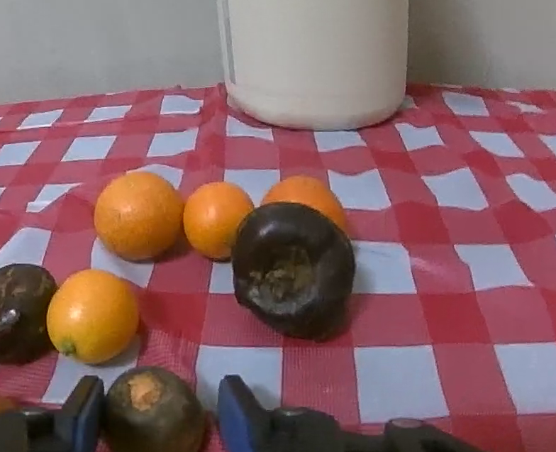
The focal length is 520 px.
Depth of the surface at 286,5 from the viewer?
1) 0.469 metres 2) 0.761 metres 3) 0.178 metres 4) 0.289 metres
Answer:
4
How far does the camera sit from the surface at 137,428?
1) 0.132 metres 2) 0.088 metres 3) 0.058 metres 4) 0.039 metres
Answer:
1
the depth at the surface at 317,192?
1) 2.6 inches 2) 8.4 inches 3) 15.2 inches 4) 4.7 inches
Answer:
2
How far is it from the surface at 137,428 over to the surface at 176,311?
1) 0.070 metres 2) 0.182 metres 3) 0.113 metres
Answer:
1
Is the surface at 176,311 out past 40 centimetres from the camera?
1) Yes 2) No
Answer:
2
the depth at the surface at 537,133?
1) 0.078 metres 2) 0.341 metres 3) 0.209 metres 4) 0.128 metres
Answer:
2
